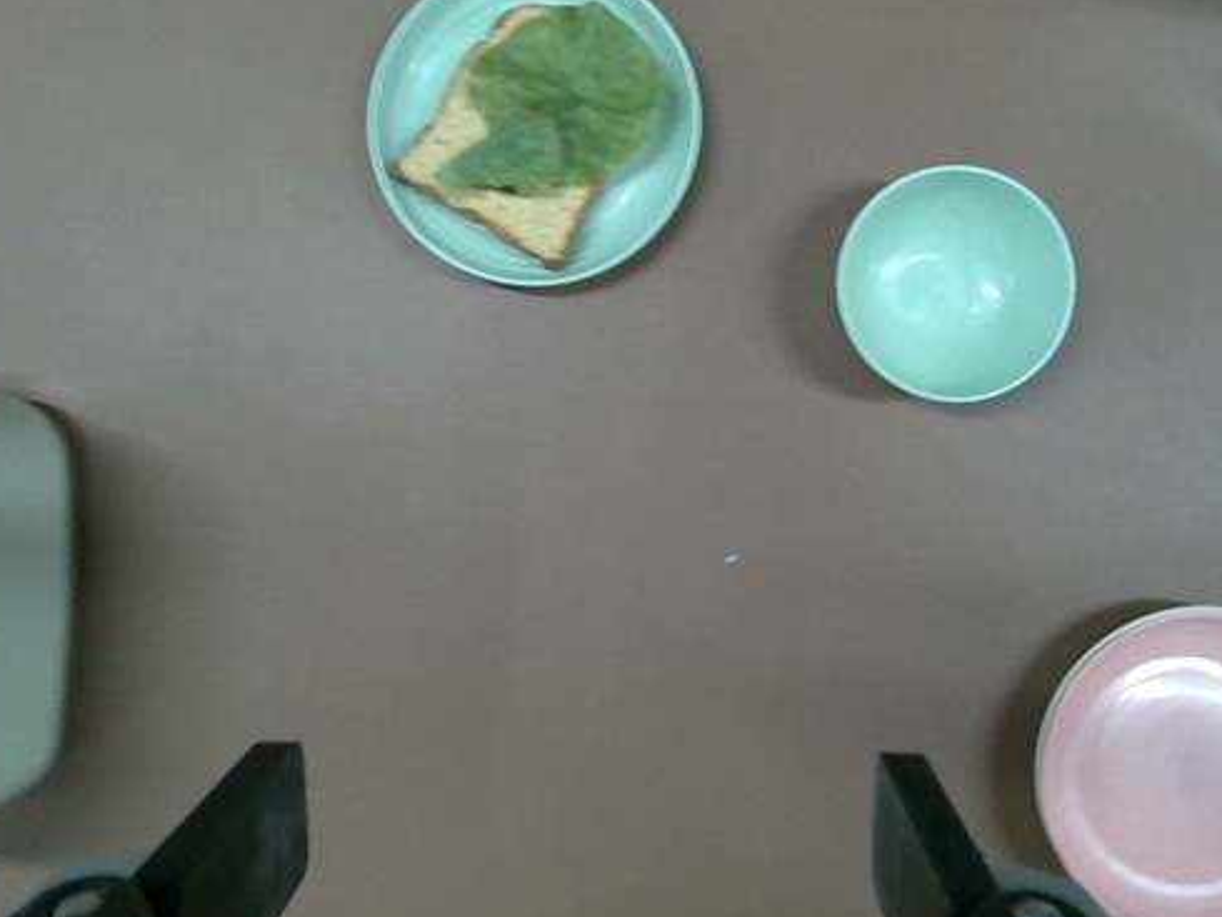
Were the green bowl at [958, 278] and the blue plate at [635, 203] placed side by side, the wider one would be the blue plate.
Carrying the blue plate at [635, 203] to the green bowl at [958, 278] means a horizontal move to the right in the frame.
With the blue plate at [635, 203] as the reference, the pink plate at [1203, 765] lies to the right in the picture.
